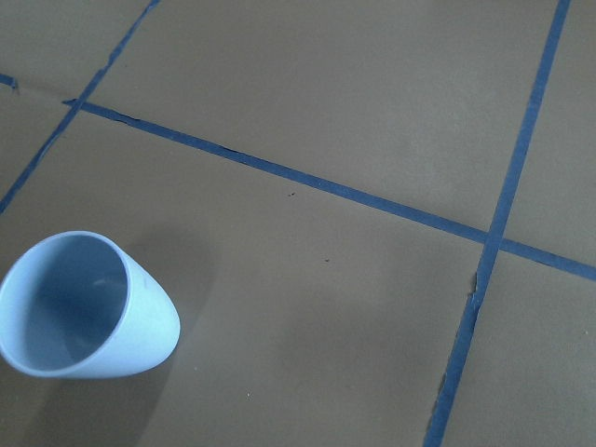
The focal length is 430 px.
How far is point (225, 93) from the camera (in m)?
0.41
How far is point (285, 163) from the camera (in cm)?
36.8
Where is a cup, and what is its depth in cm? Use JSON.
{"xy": [86, 314], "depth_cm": 30.1}
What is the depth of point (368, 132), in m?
0.37
